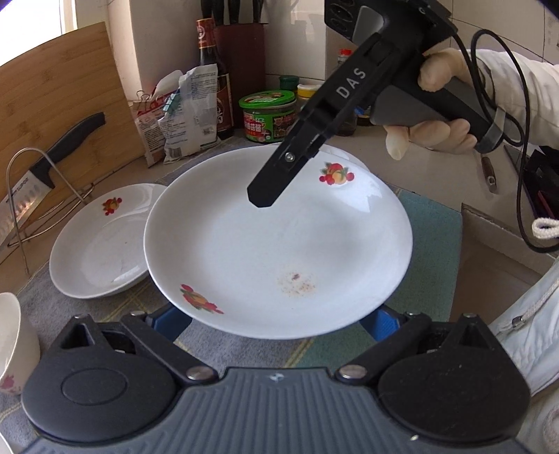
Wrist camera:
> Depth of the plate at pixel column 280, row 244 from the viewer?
Looking through the camera, the plate at pixel column 280, row 244 is about 17.4 cm away.
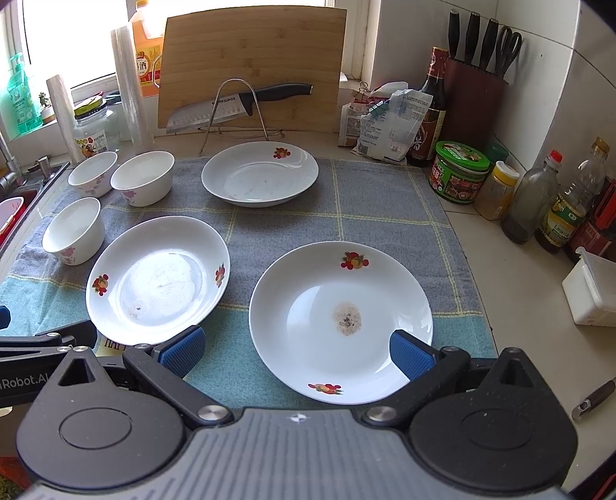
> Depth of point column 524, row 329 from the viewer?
Looking through the camera, point column 524, row 329 is about 28.4 cm away.
